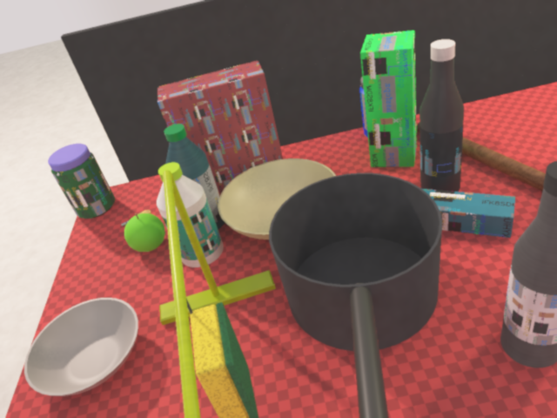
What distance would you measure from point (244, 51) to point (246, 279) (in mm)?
648

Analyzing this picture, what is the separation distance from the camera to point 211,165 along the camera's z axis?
32.25 inches

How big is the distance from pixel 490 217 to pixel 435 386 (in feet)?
0.818

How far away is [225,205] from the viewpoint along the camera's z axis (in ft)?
2.544

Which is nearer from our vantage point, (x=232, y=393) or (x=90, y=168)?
(x=232, y=393)

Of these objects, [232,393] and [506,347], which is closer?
[232,393]

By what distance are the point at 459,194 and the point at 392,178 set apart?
13.2cm

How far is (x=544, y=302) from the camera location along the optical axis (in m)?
0.439

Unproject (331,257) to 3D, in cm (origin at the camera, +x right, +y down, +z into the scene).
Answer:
(7.5, 6.9, 67.9)

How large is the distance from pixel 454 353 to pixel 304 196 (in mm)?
262

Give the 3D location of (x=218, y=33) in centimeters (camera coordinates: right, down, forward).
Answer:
(-13.5, -39.8, 108.4)

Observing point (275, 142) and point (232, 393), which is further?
point (275, 142)

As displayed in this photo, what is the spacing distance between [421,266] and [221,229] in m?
0.377

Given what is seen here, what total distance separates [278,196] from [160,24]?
0.524 meters

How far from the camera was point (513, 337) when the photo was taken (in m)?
0.493

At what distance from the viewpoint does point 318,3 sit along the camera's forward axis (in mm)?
1070

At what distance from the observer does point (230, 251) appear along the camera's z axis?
0.737 m

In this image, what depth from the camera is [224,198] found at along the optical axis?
782 millimetres

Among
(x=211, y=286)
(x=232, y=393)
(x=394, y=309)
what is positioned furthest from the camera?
(x=211, y=286)

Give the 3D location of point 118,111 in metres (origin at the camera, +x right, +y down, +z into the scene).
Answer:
(-0.389, -0.239, 1.165)

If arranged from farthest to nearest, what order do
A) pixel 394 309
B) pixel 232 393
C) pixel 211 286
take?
pixel 211 286 → pixel 394 309 → pixel 232 393

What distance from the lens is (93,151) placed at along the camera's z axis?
2699 mm

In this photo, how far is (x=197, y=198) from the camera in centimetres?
66.7
